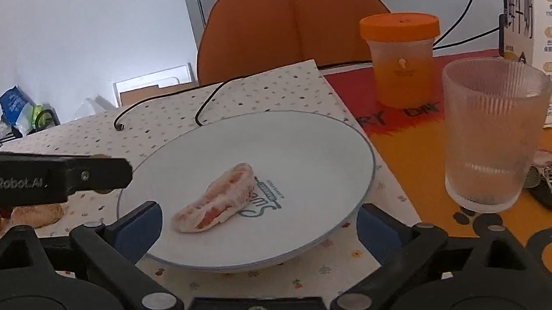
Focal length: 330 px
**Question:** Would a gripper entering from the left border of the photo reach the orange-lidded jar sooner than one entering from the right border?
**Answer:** no

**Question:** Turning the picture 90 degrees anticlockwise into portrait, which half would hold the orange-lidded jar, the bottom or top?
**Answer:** top

